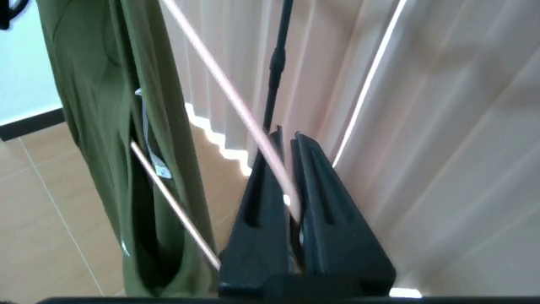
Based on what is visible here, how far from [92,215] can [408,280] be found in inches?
49.99

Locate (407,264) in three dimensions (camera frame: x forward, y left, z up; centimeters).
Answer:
(91.0, -47.0, -37.6)

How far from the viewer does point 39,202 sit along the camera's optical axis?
117.4 centimetres

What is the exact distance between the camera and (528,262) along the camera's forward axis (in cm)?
61.3

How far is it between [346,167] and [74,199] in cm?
116.4

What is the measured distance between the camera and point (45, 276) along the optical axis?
3.211ft

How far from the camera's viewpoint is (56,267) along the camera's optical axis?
3.293 feet

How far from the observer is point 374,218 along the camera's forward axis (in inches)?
36.61

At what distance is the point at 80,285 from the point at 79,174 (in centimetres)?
53.9

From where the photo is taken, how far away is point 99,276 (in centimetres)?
100.0

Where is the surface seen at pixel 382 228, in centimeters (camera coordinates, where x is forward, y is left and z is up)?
(92.5, -39.3, -25.7)

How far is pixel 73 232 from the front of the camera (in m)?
1.10

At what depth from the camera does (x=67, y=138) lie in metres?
1.44

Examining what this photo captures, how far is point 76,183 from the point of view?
4.132 feet

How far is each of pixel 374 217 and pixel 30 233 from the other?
1318 mm

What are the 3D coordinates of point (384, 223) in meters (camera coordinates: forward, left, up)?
(0.903, -0.389, -0.234)

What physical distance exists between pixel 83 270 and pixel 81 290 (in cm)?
7.1
